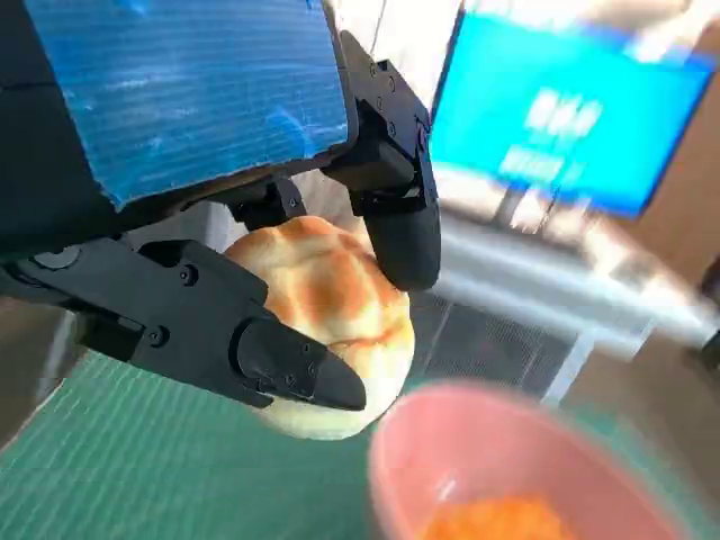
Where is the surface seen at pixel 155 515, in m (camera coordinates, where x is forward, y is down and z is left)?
(0.268, 0.149, 0.124)

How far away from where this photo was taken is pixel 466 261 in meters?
0.964

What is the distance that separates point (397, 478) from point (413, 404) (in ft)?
0.157

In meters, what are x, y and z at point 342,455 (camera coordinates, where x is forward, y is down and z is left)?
(0.359, 0.149, 0.013)

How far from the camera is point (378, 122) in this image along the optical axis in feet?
0.399

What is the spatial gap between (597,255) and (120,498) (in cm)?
109.6

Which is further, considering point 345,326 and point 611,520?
point 611,520

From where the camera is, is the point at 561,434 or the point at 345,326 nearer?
the point at 345,326

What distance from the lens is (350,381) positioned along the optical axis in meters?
0.133

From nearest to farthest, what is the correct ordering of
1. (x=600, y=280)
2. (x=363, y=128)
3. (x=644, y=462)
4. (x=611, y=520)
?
1. (x=363, y=128)
2. (x=611, y=520)
3. (x=644, y=462)
4. (x=600, y=280)

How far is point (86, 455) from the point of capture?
0.950 ft

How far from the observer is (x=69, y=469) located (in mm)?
278

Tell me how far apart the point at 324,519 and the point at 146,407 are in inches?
6.30

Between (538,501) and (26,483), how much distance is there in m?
0.326

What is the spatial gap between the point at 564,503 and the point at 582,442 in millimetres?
42

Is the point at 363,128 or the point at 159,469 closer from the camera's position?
the point at 363,128

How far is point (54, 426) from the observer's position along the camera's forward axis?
0.301 metres

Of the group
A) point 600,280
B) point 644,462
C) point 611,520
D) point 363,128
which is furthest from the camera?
point 600,280

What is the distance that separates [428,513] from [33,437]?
26.6cm

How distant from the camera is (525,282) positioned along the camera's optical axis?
95.4 centimetres

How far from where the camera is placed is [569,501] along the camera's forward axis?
0.294 meters

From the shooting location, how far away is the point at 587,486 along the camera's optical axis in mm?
292

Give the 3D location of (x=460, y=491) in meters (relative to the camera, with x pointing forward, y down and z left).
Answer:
(0.312, 0.155, -0.073)
